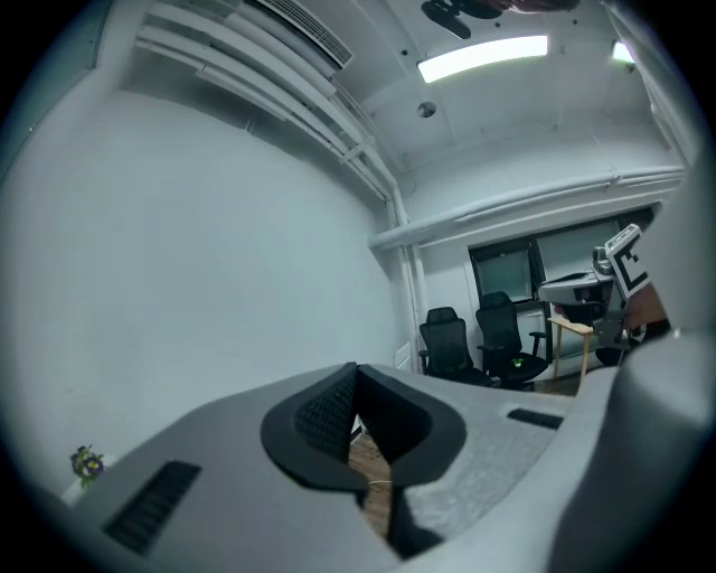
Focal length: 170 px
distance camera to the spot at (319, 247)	1.42 m
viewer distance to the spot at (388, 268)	2.53 m
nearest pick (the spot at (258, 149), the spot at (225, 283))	the spot at (225, 283)
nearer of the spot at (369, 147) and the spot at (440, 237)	the spot at (369, 147)
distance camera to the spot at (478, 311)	1.64 m
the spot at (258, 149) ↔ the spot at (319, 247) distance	0.99 m
